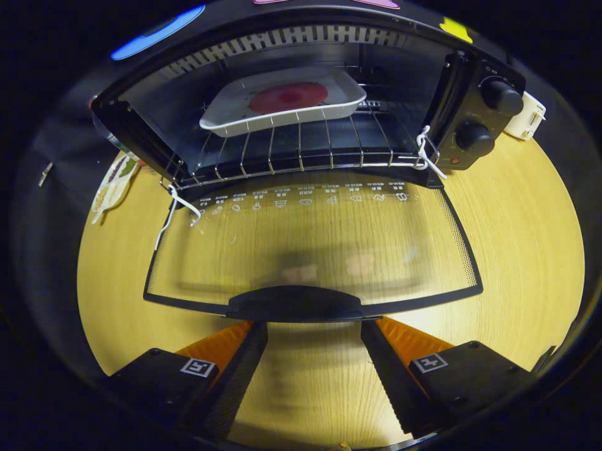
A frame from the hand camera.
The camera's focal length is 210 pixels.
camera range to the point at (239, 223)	0.199m.
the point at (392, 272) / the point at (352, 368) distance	0.112m.
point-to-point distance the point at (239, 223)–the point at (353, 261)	0.117m.
